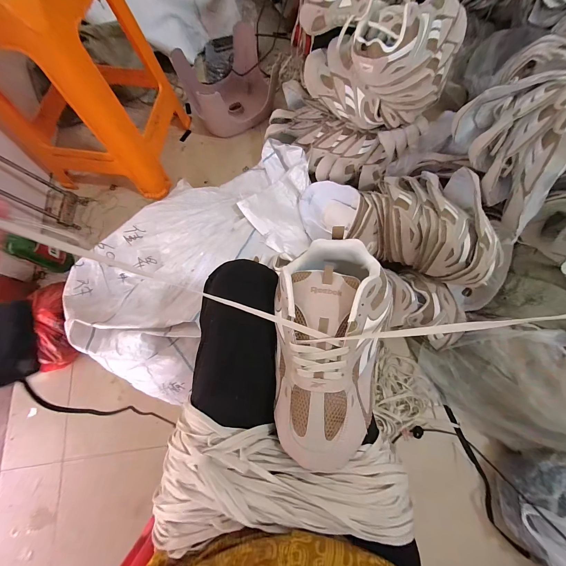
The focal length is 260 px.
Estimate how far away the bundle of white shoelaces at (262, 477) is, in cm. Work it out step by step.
Opposite edges: (155, 494), (408, 480)
Physical size ≈ 28.7 cm
Size in pixels = sqrt((408 - 155)^2 + (494 - 480)^2) = 253 px
Distance = focal length * physical size / size in pixels = 260 * 28.7 / 253 = 29.5 cm
